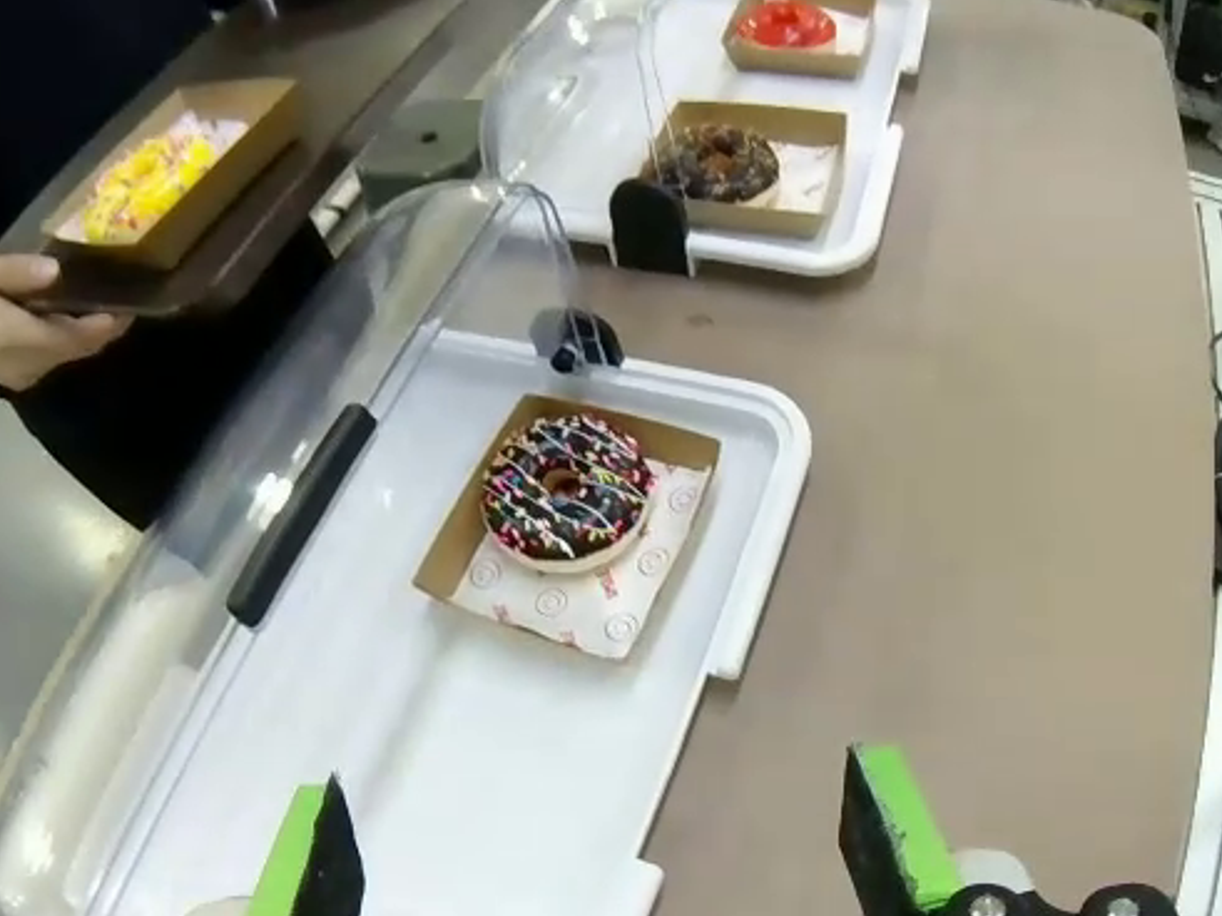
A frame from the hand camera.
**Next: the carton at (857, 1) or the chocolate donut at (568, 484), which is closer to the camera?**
the chocolate donut

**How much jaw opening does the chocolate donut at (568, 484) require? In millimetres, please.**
around 92 mm

